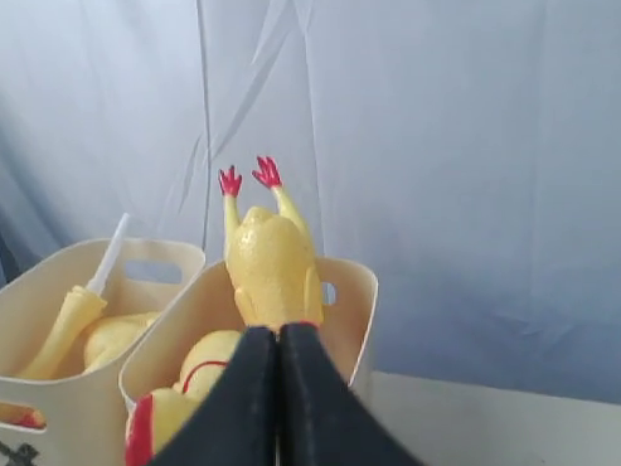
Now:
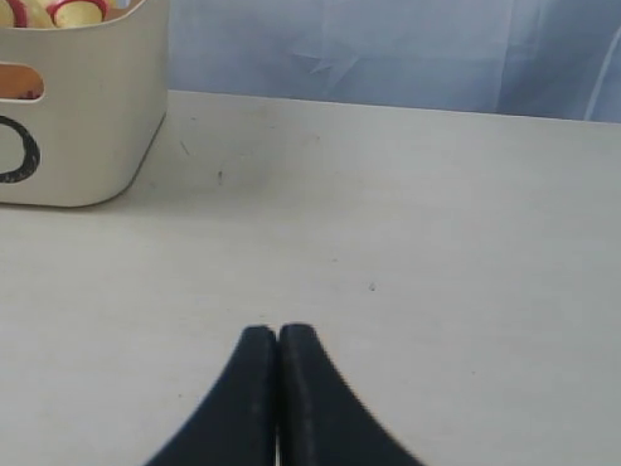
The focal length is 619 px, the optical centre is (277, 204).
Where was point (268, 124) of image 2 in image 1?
[482, 431]
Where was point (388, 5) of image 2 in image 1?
[608, 275]
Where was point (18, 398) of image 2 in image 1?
out of view
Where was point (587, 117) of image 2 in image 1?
out of view
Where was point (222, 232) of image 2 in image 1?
out of view
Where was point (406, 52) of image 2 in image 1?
out of view
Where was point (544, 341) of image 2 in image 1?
out of view
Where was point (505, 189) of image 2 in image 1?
out of view
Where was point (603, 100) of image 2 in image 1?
out of view
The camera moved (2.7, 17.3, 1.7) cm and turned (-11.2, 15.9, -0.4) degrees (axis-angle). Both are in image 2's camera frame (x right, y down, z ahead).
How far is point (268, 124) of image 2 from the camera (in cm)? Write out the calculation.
Same point in image 1: (482, 431)
Lens distortion: small
Corrected for the turn = (482, 431) rotated by (11.2, -15.9, 0.4) degrees = (296, 294)
Parallax in y = 294 - 124 = 170 px
Pixels from centre = 294 - 204 = 90 px
Depth = (focal length × move down - pixels from centre × move ahead) / parallax = (619 × 17.3 - 90 × 1.7) / 170 = (10708.7 - 153) / 170 = 10555.7 / 170 = 62.1 cm
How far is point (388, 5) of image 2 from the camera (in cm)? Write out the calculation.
Same point in image 1: (608, 275)
Lens distortion: small
Corrected for the turn = (608, 275) rotated by (11.2, -15.9, 0.4) degrees = (410, 153)
Parallax in y = 153 - 5 = 148 px
Pixels from centre = 153 - 204 = -51 px
Depth = (focal length × move down - pixels from centre × move ahead) / parallax = (619 × 17.3 - (-51) × 1.7) / 148 = (10708.7 - (-86.7)) / 148 = 10795.4 / 148 = 72.9 cm
